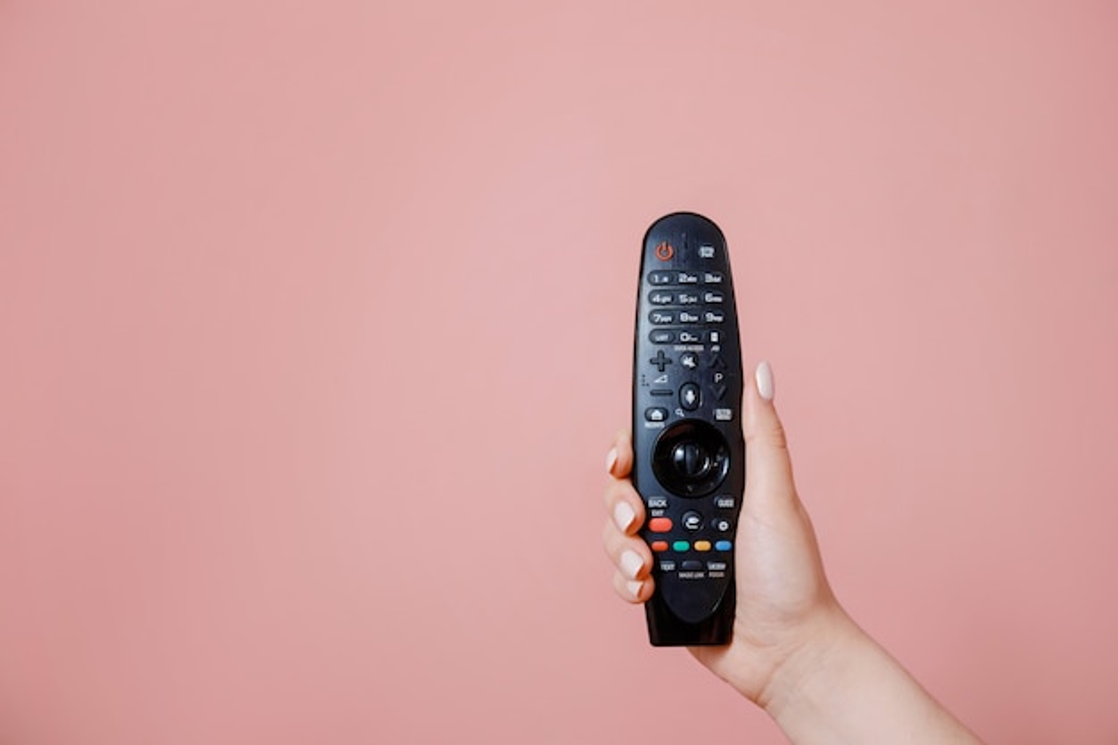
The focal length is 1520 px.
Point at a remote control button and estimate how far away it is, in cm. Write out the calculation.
Position in the image: (690, 458)
Edges: (654, 474), (725, 442)
Span in the image = sqrt((725 - 654)^2 + (474 - 442)^2) = 78 px
True span: about 3.6 cm
Depth = focal length * true span / span in the image = 1520 * 3.6 / 78 = 70.2 cm
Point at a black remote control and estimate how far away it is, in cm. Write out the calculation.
Position in the image: (690, 427)
Edges: (683, 213), (693, 642)
Span in the image = sqrt((693 - 683)^2 + (642 - 213)^2) = 429 px
True span: about 19.5 cm
Depth = focal length * true span / span in the image = 1520 * 19.5 / 429 = 69.1 cm
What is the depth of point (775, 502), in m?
0.688
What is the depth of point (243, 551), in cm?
89.4
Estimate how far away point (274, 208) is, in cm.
90.5
